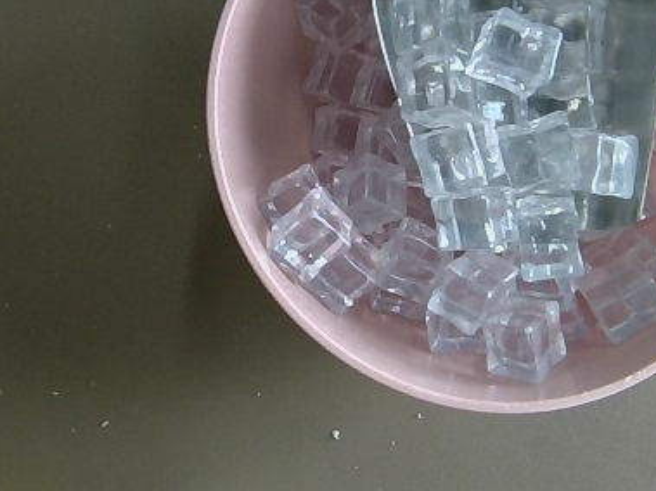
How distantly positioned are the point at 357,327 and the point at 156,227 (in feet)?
0.349

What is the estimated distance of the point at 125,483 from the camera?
34.5cm

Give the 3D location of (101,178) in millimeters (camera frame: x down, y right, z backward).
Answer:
(-29, -99, -348)

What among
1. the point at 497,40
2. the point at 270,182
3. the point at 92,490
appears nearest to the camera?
the point at 497,40

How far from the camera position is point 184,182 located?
35.1 cm

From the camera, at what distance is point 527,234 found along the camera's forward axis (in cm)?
27.7

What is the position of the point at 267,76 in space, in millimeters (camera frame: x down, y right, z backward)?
(-66, -24, -310)

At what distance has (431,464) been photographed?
14.09 inches

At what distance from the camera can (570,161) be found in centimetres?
27.5

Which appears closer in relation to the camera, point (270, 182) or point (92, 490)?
point (270, 182)

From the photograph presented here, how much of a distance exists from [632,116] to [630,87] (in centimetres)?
1.0

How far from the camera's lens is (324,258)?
289 millimetres

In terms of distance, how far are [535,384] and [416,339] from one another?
5.2 centimetres

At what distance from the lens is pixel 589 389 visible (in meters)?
0.267

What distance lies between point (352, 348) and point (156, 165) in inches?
5.38

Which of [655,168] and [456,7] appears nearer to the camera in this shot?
[456,7]

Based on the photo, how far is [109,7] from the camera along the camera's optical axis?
351 mm

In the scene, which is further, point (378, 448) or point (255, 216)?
point (378, 448)

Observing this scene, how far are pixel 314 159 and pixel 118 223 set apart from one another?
0.295 ft

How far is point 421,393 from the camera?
0.853 ft

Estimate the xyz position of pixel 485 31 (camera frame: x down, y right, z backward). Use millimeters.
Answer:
(-74, 54, -272)

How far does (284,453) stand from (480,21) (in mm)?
198

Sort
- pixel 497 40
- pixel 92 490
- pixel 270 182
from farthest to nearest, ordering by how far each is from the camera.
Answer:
pixel 92 490 > pixel 270 182 > pixel 497 40
